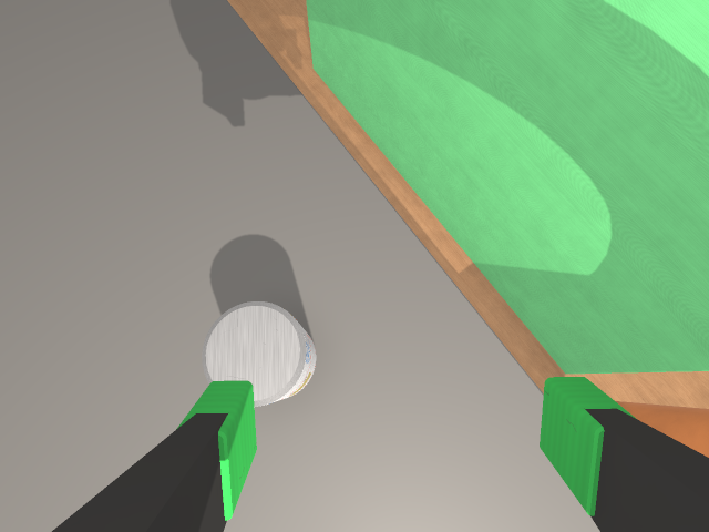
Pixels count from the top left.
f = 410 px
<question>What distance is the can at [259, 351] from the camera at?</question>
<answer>28.5 cm.</answer>
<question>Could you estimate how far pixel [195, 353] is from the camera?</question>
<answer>39.1 cm.</answer>
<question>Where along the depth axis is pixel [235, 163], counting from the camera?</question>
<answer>Close to 44.6 cm.</answer>
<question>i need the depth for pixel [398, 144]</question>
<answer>I'd say 109.0 cm.</answer>
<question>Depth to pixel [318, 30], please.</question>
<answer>The depth is 109.4 cm.</answer>
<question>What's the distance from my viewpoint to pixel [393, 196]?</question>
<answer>117.2 cm, roughly.</answer>
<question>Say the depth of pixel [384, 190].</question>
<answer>The depth is 117.7 cm.</answer>
